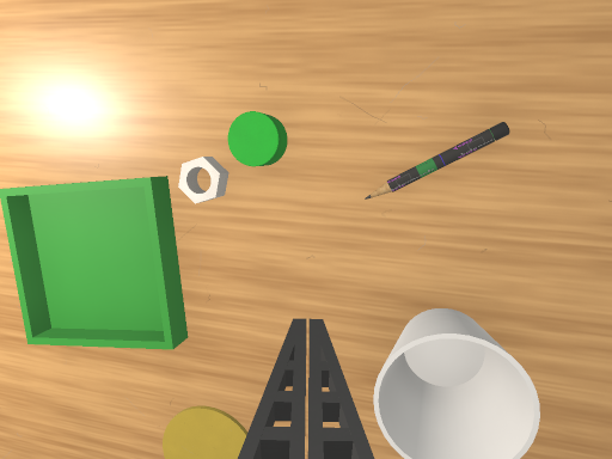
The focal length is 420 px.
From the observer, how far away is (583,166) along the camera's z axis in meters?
0.276

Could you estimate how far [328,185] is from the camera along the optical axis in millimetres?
319

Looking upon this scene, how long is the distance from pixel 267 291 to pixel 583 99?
25.9 cm

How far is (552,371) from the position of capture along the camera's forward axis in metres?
0.303

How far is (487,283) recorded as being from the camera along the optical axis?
30.3 cm

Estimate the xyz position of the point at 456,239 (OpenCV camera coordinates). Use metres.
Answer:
(0.107, 0.007, 0.303)

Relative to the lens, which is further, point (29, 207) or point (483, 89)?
point (29, 207)

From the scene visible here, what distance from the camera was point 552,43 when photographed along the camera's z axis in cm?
26.9

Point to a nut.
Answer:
[191,179]

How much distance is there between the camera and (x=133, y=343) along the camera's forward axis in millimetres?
356

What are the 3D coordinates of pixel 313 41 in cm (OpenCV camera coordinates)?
(0.6, -13.5, 30.4)

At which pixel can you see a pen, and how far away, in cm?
(442,159), 28.7 cm

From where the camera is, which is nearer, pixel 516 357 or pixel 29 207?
pixel 516 357

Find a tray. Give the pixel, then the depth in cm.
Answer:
[97,263], 37.7 cm

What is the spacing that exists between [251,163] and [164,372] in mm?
213

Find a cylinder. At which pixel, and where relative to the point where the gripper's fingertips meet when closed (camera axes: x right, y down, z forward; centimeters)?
[257, 139], offset (-3.5, -9.5, 16.5)

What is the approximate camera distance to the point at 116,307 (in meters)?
0.380

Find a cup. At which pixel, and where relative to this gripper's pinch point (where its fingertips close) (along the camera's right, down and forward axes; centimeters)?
(454, 392), offset (10.9, 8.9, 17.4)

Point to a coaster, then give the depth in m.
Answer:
[203, 435], 0.379 m

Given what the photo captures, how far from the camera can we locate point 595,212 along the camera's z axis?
279mm

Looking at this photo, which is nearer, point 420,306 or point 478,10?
point 478,10

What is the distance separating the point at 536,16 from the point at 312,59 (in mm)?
147

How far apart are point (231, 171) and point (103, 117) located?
0.399 ft
